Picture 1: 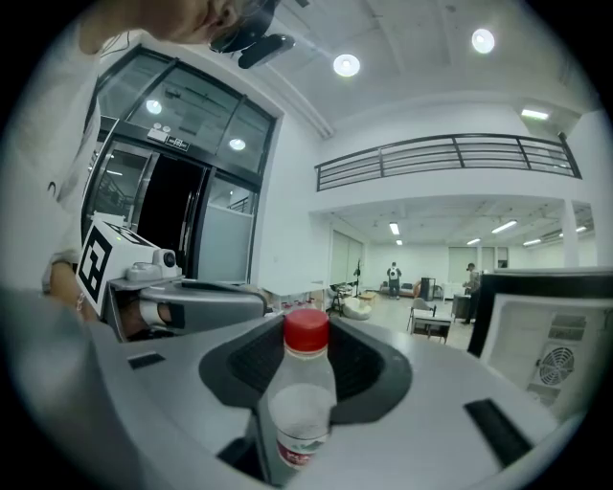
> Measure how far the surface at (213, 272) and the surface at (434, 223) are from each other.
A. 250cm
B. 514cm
B
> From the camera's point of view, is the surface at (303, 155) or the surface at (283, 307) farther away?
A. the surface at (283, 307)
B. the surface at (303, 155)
B
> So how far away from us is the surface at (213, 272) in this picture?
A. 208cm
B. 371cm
A
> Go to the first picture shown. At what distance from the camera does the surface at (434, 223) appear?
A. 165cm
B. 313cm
B
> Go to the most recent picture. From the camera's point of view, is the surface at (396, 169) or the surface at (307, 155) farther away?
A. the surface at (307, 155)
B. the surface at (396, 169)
A
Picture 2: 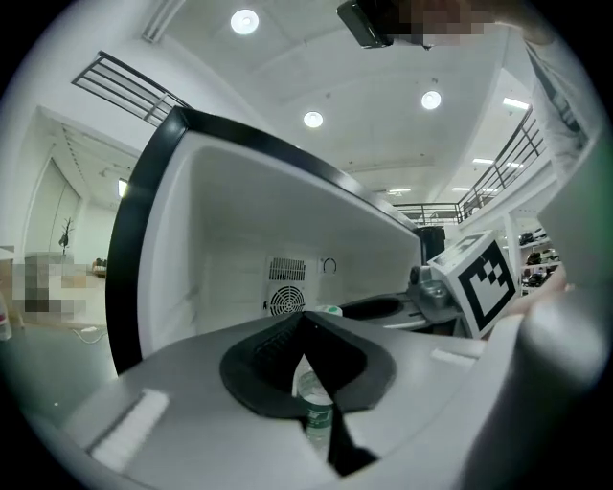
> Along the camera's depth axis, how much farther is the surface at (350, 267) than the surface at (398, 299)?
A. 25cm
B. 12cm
A
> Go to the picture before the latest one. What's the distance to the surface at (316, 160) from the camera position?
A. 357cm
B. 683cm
A
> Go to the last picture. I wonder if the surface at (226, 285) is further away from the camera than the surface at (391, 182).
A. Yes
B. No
B
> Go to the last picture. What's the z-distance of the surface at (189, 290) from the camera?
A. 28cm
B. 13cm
B
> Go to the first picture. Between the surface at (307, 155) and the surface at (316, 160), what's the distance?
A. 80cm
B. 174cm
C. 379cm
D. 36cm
D
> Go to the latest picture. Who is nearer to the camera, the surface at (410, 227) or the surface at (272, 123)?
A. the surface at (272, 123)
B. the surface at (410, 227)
B
